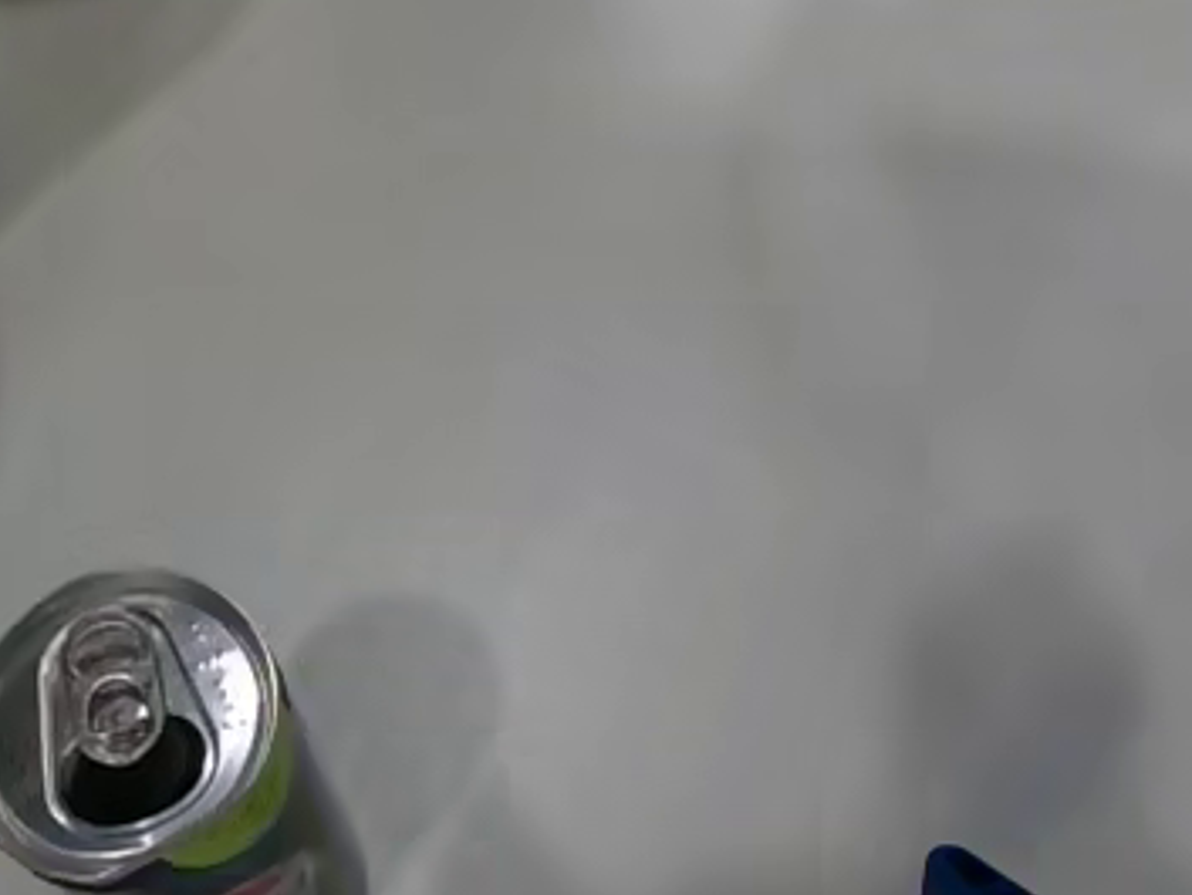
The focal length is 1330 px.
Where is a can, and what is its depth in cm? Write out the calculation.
Pixel: (153, 754)
Edges: (71, 892), (281, 682)
Size in the image = √((281 − 71)² + (892 − 682)²) = 297 px
Real size ≈ 4.5 cm
Distance = focal length × real size / size in the image = 1330 × 4.5 / 297 = 20.2 cm
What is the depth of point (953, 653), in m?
0.31
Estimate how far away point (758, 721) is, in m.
0.31
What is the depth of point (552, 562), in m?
0.34
